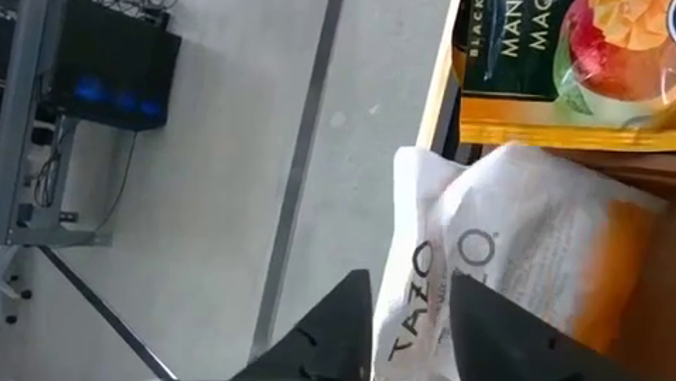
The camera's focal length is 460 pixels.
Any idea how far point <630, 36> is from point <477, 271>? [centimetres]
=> roughly 6.8 centimetres
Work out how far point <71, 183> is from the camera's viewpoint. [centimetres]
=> It's about 310.7 centimetres away.
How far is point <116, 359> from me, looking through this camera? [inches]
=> 92.7 inches.
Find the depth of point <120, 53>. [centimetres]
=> The depth is 212.9 centimetres.
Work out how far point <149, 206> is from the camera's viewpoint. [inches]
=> Estimated at 90.9 inches.
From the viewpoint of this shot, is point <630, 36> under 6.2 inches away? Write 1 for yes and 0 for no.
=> 1
